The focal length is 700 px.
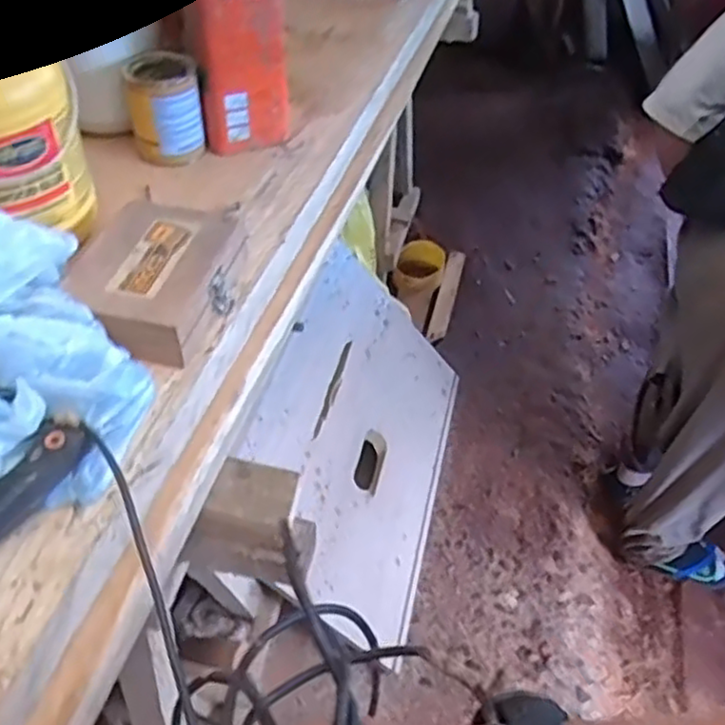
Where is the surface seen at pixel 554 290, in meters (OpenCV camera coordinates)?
(0.557, -0.209, 2.043)

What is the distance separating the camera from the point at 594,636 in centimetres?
143.8

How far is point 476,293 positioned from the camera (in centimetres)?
203.7

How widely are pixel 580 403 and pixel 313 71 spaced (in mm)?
1160

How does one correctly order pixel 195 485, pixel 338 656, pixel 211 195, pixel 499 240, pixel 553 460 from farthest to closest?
1. pixel 499 240
2. pixel 553 460
3. pixel 211 195
4. pixel 195 485
5. pixel 338 656

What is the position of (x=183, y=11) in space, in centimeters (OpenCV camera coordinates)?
(-21.3, -41.7, 83.6)

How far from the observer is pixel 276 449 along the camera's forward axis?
128.6 cm

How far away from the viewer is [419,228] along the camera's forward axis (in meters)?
2.178

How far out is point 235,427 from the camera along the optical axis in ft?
2.232

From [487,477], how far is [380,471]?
29.7cm

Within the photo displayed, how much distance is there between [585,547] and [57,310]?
4.349ft

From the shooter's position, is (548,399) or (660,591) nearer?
(660,591)

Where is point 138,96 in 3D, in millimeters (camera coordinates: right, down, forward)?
(-252, -299, 792)

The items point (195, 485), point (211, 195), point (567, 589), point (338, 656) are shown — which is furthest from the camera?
point (567, 589)

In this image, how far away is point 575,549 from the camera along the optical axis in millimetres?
1553

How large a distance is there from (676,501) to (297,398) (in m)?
0.795

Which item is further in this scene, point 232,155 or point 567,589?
point 567,589

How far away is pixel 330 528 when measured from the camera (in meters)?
1.334

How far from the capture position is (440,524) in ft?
5.145

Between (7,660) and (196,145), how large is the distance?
0.596m

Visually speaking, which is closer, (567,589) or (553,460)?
(567,589)

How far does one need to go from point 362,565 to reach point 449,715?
0.313 meters

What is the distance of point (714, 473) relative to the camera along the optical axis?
133.8 centimetres
